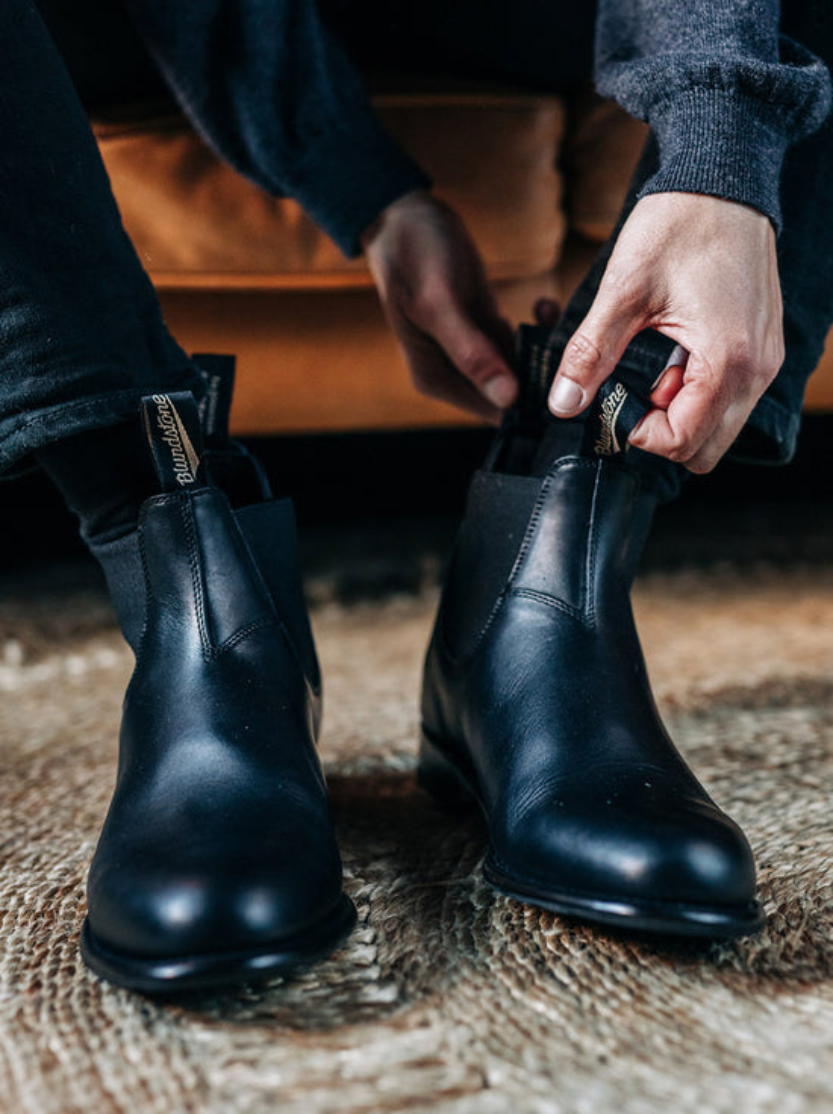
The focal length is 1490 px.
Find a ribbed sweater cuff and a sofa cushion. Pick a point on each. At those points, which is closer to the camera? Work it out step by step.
Ribbed sweater cuff: at (718, 150), depth ~ 67.8 cm
Sofa cushion: at (285, 242), depth ~ 107.9 cm
Comparison: 67.8 < 107.9
Answer: ribbed sweater cuff
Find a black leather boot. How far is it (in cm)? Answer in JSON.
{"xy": [214, 740], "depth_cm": 65.6}
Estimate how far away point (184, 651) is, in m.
0.683
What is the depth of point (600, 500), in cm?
71.6
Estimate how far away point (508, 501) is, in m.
0.750
